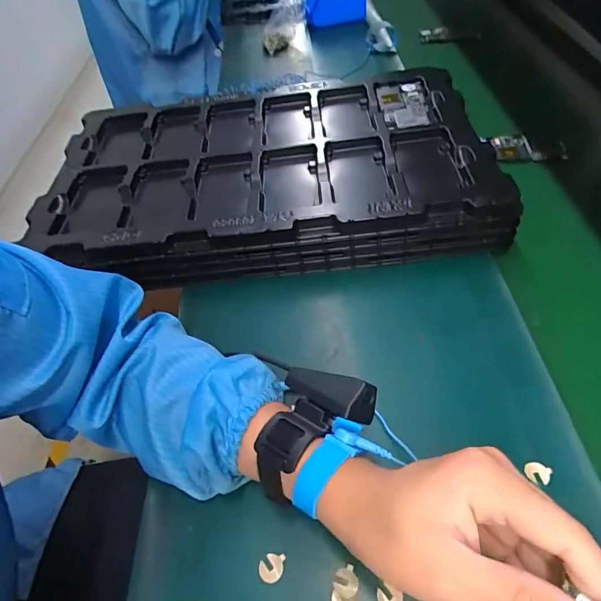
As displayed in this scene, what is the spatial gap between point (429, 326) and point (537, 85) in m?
0.533

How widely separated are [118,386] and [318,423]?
16.7cm

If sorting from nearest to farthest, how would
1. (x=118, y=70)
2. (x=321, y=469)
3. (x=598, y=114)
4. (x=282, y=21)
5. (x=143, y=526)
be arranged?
(x=321, y=469) → (x=143, y=526) → (x=598, y=114) → (x=282, y=21) → (x=118, y=70)

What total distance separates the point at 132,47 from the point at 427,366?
1046mm

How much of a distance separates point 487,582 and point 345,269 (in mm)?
340

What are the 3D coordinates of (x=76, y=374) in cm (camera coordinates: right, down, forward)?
(-17.1, 5.6, 32.1)

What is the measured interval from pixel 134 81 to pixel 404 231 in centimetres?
97.7

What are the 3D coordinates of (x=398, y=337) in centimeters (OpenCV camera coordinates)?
(9.9, 3.8, 42.7)

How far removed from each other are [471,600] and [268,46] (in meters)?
0.958

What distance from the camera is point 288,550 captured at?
1.030ft

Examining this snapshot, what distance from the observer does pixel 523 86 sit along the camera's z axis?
27.63 inches

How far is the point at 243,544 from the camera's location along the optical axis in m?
0.320

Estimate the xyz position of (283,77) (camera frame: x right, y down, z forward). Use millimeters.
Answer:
(-33, -423, 800)

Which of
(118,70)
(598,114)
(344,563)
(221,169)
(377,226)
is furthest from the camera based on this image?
(118,70)

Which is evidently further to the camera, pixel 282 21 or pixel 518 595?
pixel 282 21

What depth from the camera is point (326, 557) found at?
1.012 ft

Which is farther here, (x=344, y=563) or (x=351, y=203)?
(x=351, y=203)

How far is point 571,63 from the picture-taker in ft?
2.135

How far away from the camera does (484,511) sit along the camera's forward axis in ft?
0.665

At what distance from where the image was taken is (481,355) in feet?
1.284

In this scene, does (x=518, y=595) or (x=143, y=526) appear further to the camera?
(x=143, y=526)

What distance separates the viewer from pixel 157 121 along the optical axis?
612 mm

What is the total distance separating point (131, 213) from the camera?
51.0 centimetres
